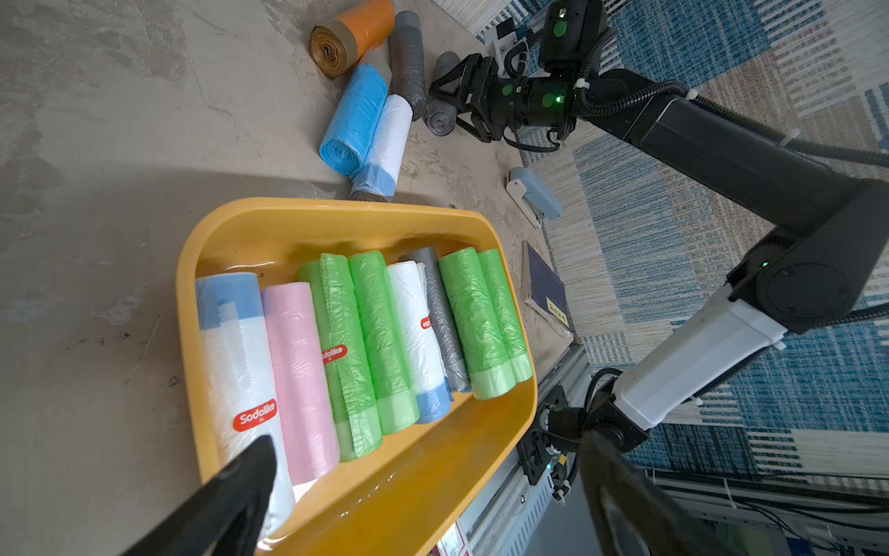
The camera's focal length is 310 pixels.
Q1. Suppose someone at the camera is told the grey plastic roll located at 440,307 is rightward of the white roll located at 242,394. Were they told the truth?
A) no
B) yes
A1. B

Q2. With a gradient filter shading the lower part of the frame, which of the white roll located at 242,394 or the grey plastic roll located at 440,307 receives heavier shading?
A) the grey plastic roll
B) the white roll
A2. B

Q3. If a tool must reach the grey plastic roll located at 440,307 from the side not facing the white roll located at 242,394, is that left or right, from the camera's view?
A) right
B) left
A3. A

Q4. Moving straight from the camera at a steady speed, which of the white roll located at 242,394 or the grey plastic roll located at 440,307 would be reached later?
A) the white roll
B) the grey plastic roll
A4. B

